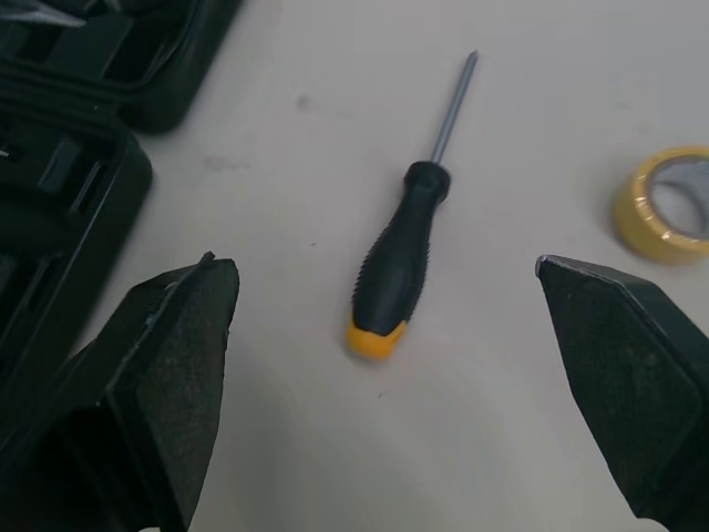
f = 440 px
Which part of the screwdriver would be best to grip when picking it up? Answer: The thick handle
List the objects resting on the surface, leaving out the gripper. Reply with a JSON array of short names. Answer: ["screwdriver", "yellow tape roll", "black case"]
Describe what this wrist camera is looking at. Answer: A screwdriver with a black and yellow handle lies on a plain whitish surface, between the two dark gripper fingers. A roll of yellow tape sits at the right edge. Part of an open black case is visible at the upper left.
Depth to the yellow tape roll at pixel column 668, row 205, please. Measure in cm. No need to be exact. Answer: 19 centimetres
